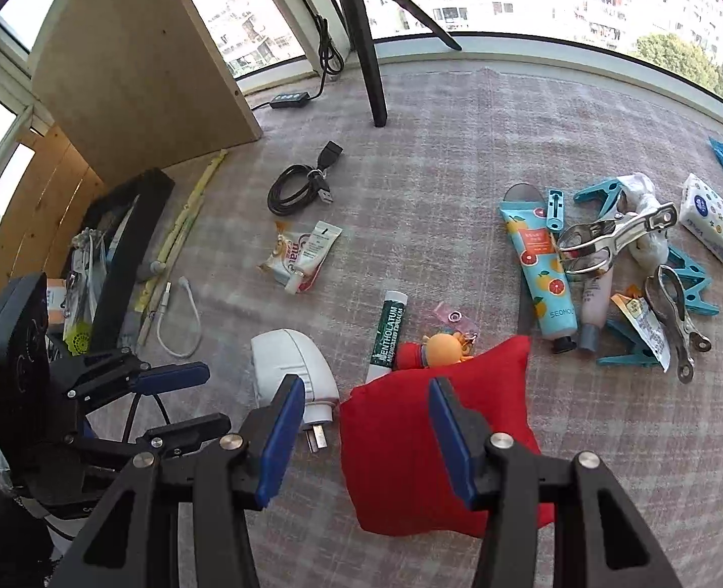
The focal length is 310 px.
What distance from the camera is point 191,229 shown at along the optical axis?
1.129ft

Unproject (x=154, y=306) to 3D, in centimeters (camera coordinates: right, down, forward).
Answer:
(-25.4, 1.4, 32.0)

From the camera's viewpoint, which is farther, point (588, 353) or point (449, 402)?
point (588, 353)

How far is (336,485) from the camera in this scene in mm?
191

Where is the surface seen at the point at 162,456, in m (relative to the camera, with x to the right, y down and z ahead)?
(-0.109, 0.088, 0.127)

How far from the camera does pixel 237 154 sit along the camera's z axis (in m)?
0.37

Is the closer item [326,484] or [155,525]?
[155,525]

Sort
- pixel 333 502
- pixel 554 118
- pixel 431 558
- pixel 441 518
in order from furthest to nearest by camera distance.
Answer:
pixel 554 118 → pixel 333 502 → pixel 431 558 → pixel 441 518

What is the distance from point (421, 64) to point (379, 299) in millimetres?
317

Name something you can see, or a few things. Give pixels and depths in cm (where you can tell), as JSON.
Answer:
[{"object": "orange toy", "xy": [445, 351], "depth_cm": 18.4}, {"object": "red pouch", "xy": [414, 450]}, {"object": "tripod leg", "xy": [369, 65], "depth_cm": 24.2}, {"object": "steel clip", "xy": [612, 237], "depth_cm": 15.0}, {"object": "small pink packet", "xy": [456, 317], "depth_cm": 20.1}, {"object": "wooden board", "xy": [136, 65]}]

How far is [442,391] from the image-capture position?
0.10 metres

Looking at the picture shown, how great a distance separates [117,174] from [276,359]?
669mm

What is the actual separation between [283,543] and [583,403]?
246 mm

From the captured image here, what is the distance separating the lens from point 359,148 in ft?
0.95

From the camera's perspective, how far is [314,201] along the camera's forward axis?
0.28m

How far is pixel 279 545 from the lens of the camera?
18.4 centimetres

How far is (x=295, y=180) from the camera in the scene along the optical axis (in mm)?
304

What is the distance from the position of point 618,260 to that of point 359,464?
0.751 ft
